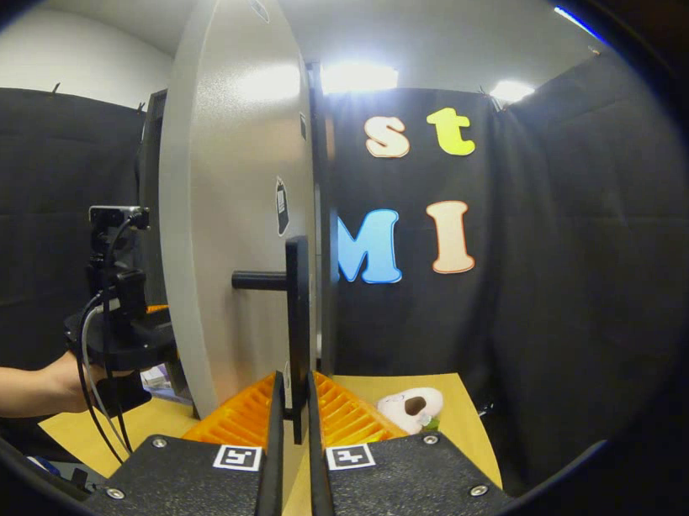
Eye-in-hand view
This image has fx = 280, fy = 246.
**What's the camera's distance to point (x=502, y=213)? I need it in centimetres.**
It's roughly 104.1cm from the lens.

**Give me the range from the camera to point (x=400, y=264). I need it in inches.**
Approximately 40.7in.

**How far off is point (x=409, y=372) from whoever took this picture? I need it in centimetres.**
Point (x=409, y=372) sits about 100.7cm away.

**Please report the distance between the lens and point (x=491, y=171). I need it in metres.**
Its depth is about 1.066m.

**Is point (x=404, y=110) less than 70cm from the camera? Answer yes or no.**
No

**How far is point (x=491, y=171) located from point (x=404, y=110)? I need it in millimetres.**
The distance is about 525mm.

